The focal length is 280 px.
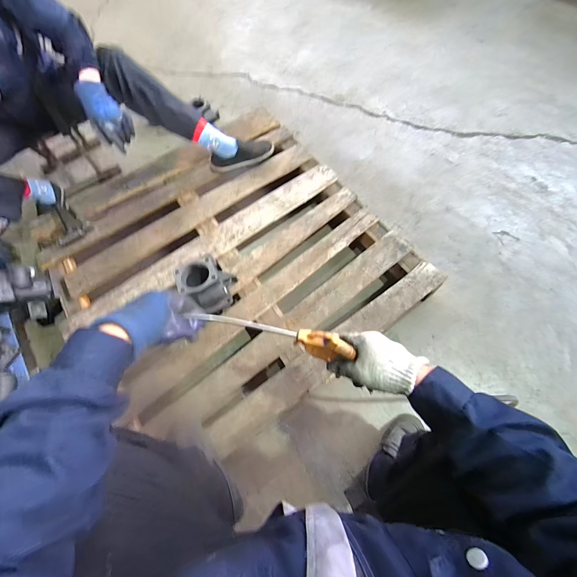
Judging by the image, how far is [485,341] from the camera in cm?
83.8

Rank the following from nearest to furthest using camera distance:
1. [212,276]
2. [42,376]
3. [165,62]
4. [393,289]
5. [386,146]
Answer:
[42,376]
[212,276]
[393,289]
[386,146]
[165,62]

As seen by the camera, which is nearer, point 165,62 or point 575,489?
point 575,489

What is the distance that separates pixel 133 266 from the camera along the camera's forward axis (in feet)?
2.99

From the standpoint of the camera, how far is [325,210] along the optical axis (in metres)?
0.95

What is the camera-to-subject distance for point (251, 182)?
3.368 feet

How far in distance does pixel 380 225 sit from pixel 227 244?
50.7 cm

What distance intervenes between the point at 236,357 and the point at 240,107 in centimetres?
131.5

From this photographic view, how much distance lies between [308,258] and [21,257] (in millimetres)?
1063

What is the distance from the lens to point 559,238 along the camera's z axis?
0.97m

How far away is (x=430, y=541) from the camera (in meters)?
0.25

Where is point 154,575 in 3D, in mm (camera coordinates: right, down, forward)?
(-147, 316, 313)

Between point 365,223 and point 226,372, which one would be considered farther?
point 365,223

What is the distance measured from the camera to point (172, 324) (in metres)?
0.37

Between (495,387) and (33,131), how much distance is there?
1602 millimetres

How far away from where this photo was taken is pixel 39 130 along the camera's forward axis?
953mm

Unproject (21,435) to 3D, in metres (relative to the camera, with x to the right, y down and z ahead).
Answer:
(-0.225, 0.124, 0.241)

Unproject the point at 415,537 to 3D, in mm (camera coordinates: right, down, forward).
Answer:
(120, 237, 271)

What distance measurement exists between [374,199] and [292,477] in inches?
37.86

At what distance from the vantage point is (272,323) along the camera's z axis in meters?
0.79

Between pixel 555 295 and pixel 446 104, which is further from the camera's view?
pixel 446 104

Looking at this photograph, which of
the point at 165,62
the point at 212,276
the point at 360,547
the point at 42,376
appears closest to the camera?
the point at 360,547

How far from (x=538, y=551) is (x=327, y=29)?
7.615 feet
